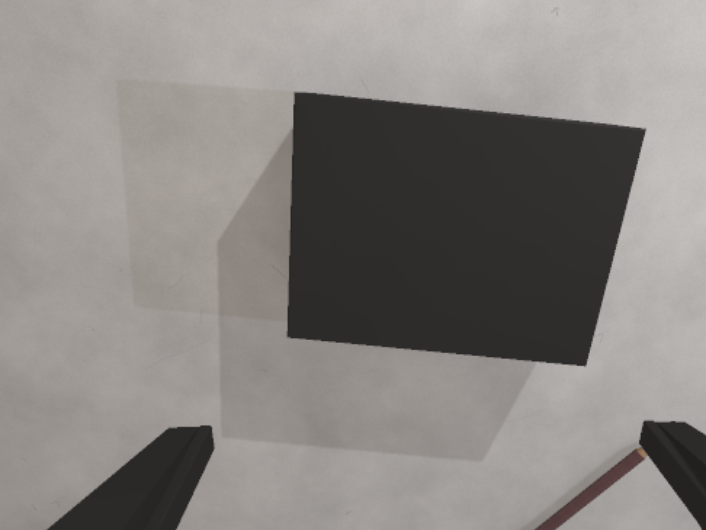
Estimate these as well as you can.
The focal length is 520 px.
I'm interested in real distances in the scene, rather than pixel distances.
(1) Tell me the distance between the point at (635, 295) and the point at (234, 235).
Solution: around 8.3 inches
(2) Kindly provide the distance between the box at (453, 227) and the pencil at (575, 504).
Solution: around 8.0 inches
(3) Estimate depth: the pencil at (575, 504).
Solution: around 11.6 inches
(4) How far back from the lens is the point at (260, 318)?
Solution: around 11.2 inches
